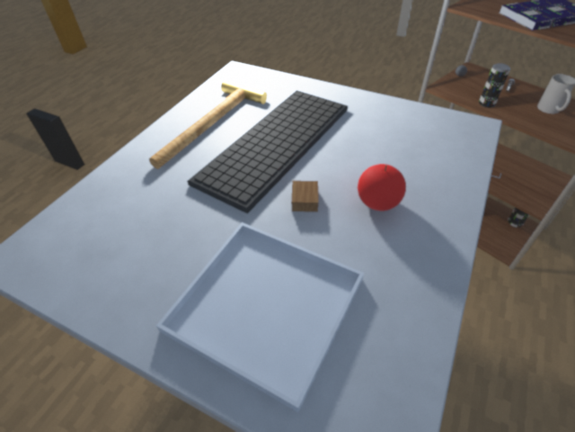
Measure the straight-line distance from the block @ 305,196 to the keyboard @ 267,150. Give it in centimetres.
14.3 cm
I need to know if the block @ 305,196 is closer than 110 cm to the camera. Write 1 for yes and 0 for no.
1
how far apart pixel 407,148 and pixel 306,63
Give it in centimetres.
222.5 cm
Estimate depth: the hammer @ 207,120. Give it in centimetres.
76.3 cm
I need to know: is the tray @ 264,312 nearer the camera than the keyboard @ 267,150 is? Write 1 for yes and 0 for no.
1
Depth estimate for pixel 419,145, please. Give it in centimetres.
72.8 cm
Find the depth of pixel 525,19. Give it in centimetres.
106.7 cm
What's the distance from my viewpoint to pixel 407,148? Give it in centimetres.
72.3 cm
